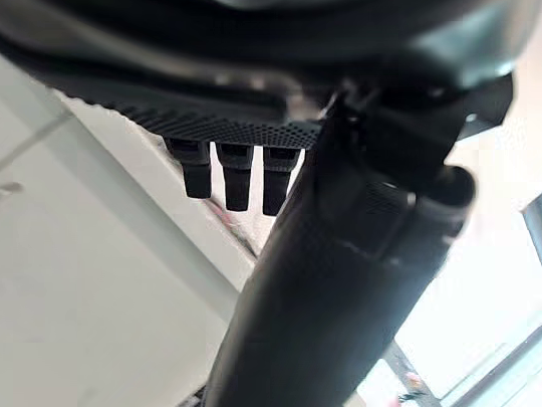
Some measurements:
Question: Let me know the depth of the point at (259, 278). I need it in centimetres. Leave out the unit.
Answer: 6.8

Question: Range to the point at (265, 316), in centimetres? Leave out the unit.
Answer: 6.6

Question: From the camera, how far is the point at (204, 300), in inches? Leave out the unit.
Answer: 17.9

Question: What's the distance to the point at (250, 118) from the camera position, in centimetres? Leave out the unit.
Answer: 6.1

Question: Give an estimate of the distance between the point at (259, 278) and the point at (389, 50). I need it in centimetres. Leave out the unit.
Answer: 5.0

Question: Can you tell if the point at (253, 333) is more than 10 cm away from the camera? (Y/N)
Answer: N

